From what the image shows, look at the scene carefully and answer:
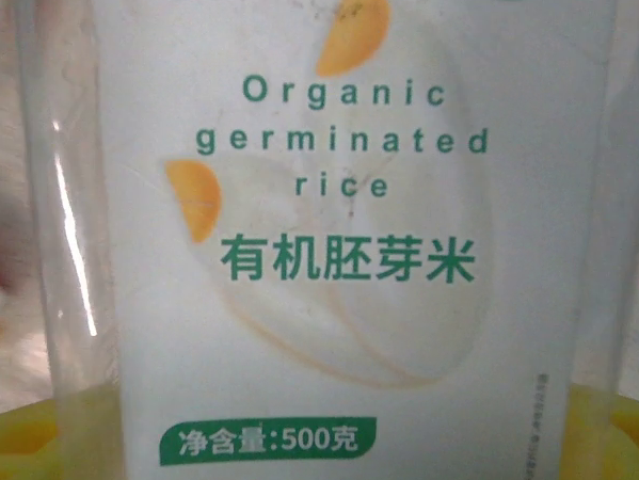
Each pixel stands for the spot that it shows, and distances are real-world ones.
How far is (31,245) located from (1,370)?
62 millimetres

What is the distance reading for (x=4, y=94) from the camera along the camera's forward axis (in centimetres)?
21.9

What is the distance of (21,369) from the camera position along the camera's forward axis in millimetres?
202

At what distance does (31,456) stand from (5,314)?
18.5 centimetres

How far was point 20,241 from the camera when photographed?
0.21 metres

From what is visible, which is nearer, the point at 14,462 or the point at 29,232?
the point at 14,462

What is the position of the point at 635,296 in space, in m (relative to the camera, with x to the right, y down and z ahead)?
(0.151, 0.027, 0.196)

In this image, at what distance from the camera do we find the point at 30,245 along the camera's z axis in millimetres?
210

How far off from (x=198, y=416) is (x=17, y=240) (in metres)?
0.19

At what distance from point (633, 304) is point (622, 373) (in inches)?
1.30

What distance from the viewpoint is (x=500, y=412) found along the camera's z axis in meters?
0.07

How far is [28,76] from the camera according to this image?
0.706 ft

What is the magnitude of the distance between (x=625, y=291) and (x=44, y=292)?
282mm

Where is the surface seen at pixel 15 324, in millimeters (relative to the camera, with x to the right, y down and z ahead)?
(-151, 42, 205)

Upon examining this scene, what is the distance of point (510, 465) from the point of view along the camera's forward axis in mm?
60

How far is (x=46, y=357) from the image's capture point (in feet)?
0.66

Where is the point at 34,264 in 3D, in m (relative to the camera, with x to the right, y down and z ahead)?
(-0.143, 0.012, 0.209)

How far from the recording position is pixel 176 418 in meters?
0.07

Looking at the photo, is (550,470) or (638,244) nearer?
(550,470)
